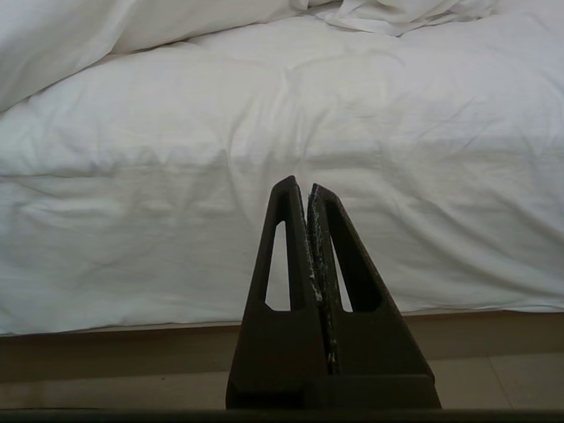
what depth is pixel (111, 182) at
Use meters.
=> Approx. 0.361 m.
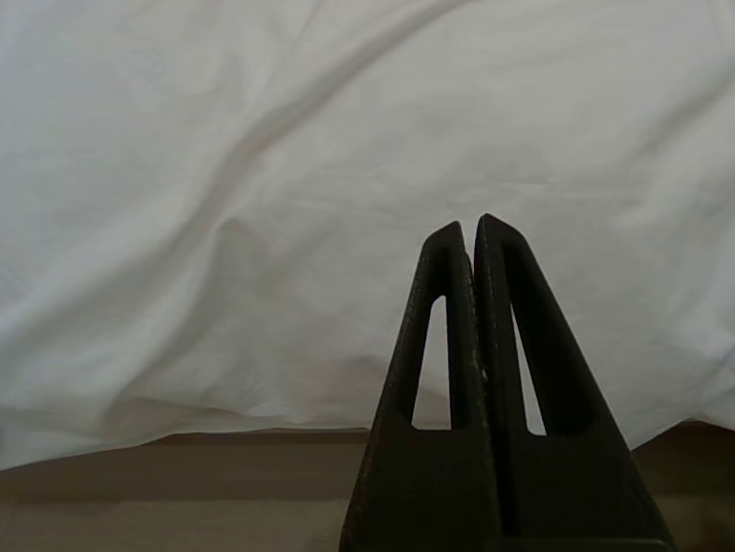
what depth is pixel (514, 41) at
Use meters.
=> Approx. 0.298 m.
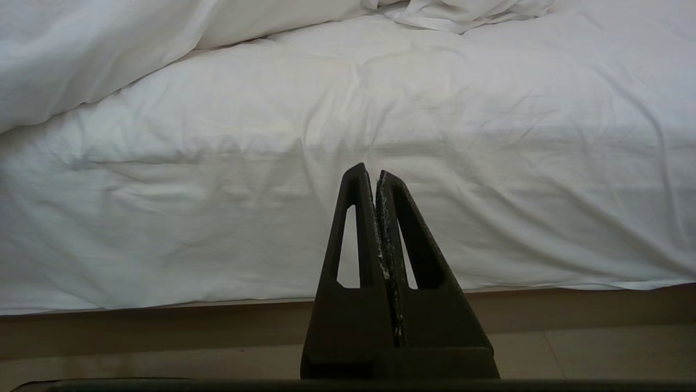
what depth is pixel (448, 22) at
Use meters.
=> Approx. 0.497 m.
